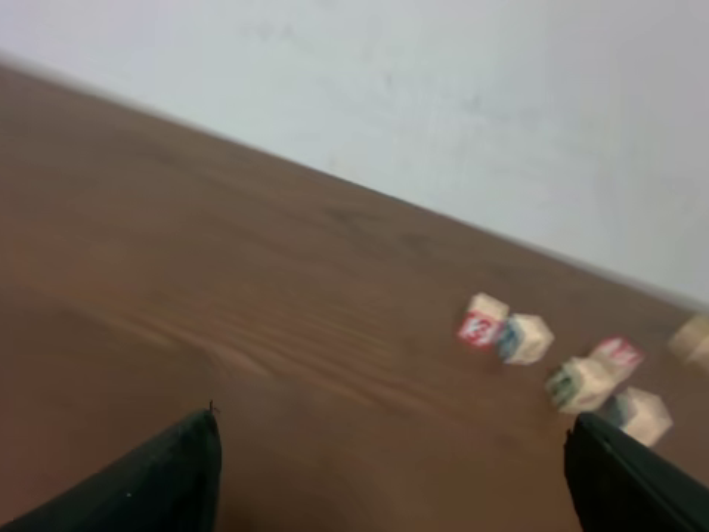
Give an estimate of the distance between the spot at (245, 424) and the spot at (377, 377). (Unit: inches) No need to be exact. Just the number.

4

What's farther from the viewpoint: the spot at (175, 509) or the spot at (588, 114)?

spot at (588, 114)

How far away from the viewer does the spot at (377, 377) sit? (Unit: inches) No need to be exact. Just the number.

13

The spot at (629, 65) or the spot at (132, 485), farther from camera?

spot at (629, 65)

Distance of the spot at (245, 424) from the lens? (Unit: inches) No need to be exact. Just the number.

11

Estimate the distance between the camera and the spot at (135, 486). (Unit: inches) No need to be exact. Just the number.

3

